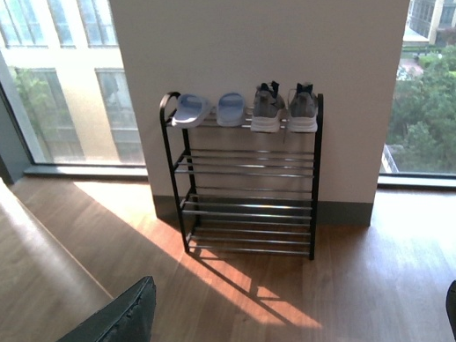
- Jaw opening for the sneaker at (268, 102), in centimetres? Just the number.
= 10.6
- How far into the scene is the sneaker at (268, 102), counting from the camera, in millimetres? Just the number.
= 1059
